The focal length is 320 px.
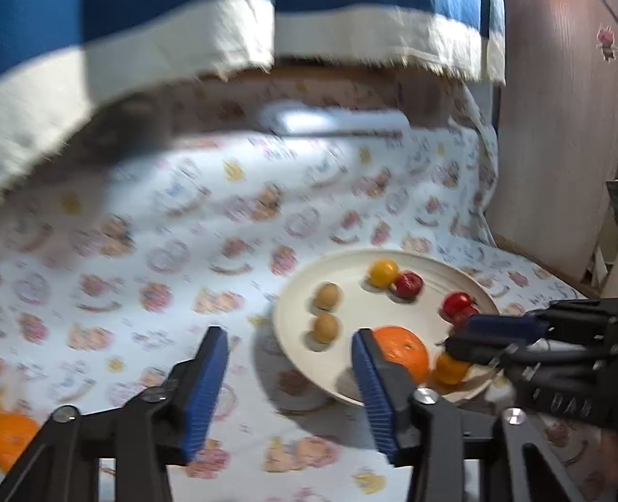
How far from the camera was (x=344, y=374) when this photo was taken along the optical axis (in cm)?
21.5

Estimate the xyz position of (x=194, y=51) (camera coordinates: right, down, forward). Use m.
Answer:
(-0.064, -0.116, 0.147)

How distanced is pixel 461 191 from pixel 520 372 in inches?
13.35

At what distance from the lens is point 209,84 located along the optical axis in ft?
1.05

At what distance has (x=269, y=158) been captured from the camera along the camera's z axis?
0.832 feet

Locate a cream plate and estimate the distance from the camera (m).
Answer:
[288, 322], 0.248 m

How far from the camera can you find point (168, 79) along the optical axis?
16.1cm

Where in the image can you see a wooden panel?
(561, 116)

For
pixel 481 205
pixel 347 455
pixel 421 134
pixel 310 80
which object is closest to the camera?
pixel 347 455

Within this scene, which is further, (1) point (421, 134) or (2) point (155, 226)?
(1) point (421, 134)

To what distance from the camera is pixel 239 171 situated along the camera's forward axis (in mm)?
244

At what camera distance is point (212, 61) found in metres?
0.15

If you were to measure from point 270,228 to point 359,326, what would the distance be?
12.0 cm

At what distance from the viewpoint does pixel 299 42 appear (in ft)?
0.89

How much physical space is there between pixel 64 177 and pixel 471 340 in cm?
30.9

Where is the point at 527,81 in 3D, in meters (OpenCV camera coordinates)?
(0.314, -0.237, 0.320)

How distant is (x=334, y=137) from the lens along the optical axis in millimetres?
279

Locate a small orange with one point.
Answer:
[11,440]

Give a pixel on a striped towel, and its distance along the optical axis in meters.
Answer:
(134,14), 0.133 meters

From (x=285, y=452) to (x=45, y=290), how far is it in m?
0.23

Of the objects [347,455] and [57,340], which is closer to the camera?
[347,455]
